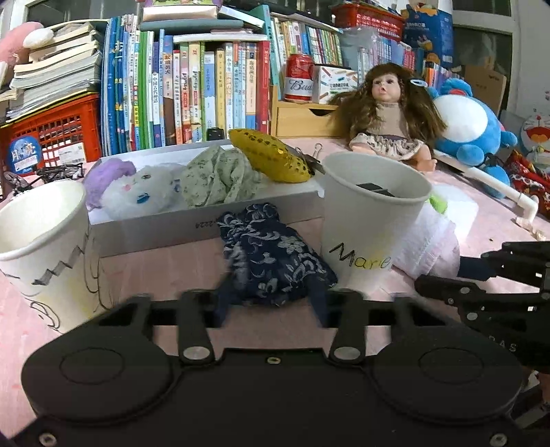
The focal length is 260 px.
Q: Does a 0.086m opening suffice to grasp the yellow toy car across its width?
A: no yellow toy car in this image
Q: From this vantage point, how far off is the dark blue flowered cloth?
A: approximately 0.160m
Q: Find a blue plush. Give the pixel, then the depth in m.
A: (471, 127), 0.384m
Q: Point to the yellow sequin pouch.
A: (272, 158)
